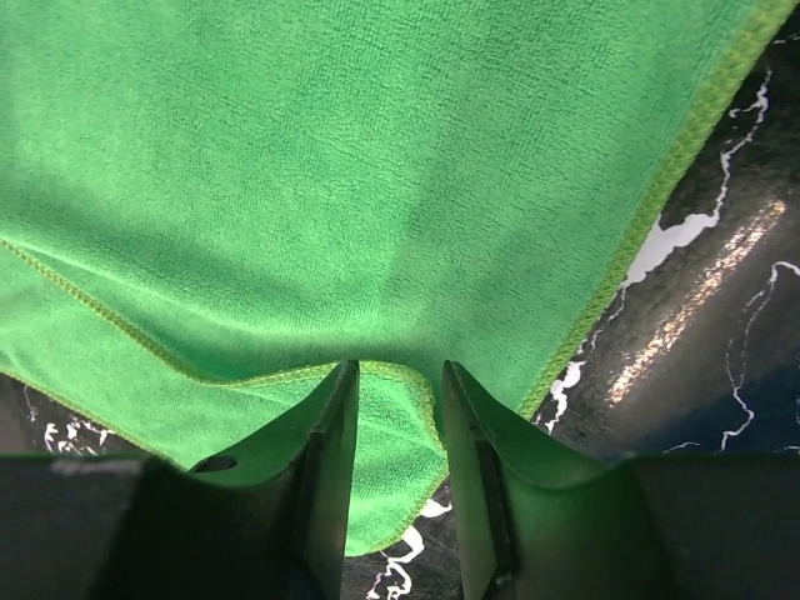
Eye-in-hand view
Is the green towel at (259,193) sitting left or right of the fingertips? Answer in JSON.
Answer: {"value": "left"}
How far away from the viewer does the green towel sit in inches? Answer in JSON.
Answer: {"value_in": 6.5}
